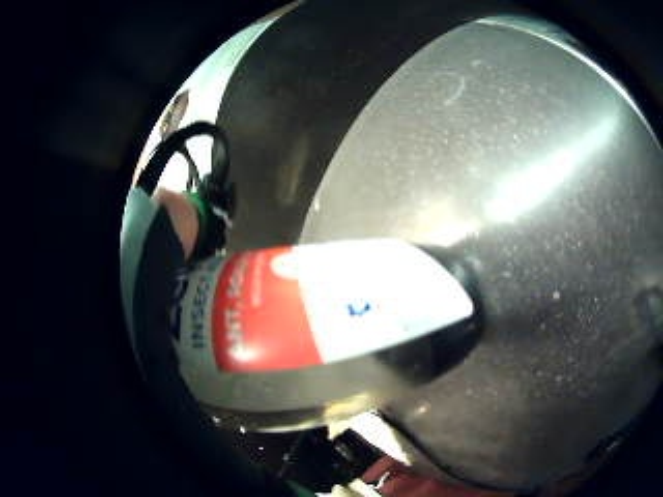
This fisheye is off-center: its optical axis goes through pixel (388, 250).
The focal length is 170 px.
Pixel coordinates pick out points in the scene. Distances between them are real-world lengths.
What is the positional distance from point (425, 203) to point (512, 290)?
9.1cm

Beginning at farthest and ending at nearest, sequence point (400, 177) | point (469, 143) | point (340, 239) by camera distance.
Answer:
point (340, 239) > point (400, 177) > point (469, 143)

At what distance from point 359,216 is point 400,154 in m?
0.09

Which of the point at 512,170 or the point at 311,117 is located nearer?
the point at 512,170

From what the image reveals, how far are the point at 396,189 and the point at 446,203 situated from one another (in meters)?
0.06

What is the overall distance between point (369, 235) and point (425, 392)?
0.584 ft

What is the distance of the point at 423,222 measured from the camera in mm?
134

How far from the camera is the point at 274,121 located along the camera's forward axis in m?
0.16

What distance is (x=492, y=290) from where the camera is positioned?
9.3 centimetres

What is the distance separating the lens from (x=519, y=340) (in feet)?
0.25

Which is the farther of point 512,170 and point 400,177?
point 400,177

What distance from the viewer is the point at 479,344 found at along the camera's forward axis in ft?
0.31

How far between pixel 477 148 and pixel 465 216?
0.05 m

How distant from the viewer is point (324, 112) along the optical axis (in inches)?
7.06

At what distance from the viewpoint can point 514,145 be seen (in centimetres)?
7.7

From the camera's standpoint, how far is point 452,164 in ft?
0.37

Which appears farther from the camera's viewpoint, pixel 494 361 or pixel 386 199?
pixel 386 199

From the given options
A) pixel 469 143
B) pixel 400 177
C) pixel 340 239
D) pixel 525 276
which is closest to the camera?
pixel 525 276

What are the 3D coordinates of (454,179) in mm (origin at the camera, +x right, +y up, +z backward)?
(49, 53, -112)

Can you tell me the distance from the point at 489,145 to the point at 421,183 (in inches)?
2.52

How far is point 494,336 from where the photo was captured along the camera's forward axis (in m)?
0.09

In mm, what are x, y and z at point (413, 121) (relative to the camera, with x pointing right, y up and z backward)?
(25, 131, -138)

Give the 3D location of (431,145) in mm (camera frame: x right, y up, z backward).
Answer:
(37, 90, -125)
